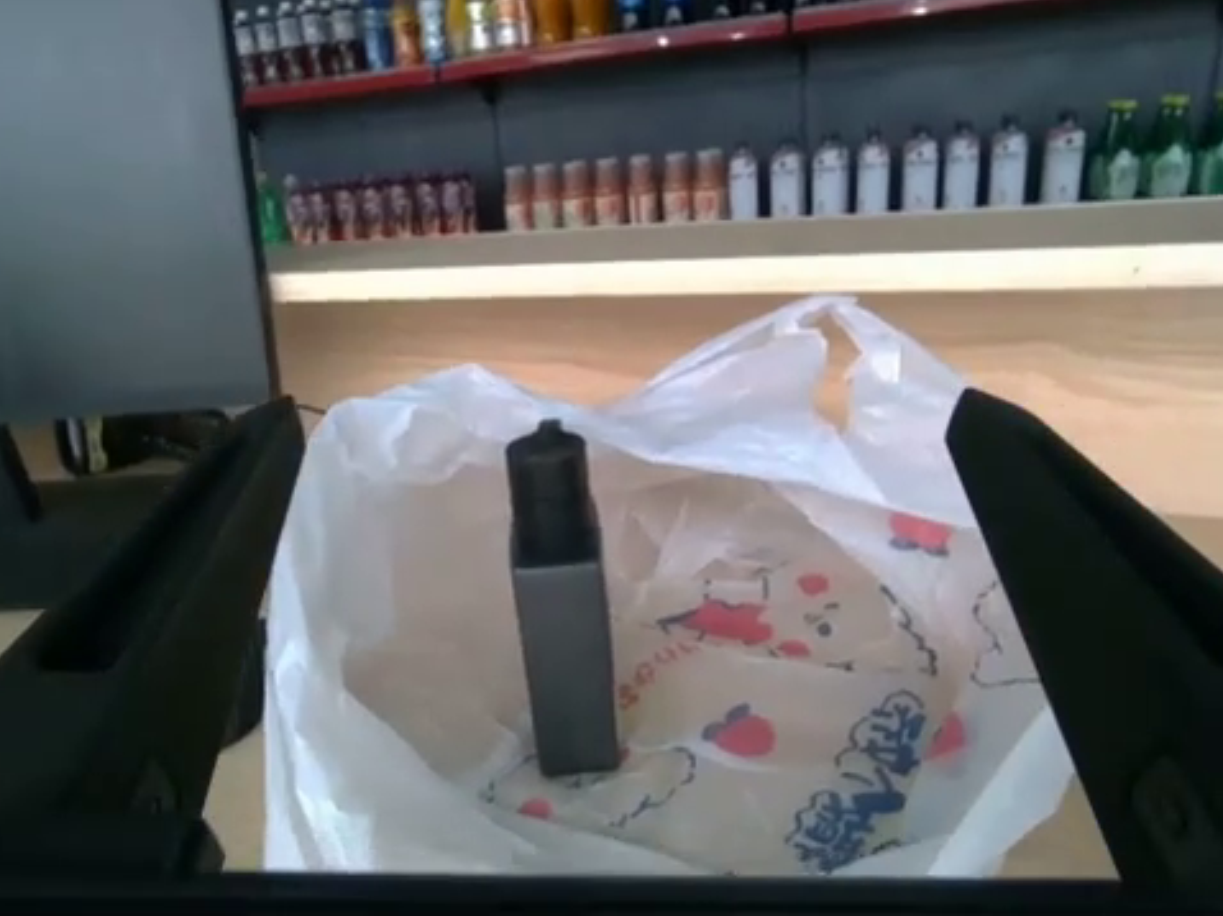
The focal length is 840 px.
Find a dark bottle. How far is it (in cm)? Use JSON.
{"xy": [566, 610], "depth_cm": 31.0}
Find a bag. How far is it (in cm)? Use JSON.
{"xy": [395, 663], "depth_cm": 38.6}
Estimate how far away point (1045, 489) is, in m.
0.10
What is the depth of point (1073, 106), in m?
1.51
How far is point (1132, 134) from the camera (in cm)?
143.0
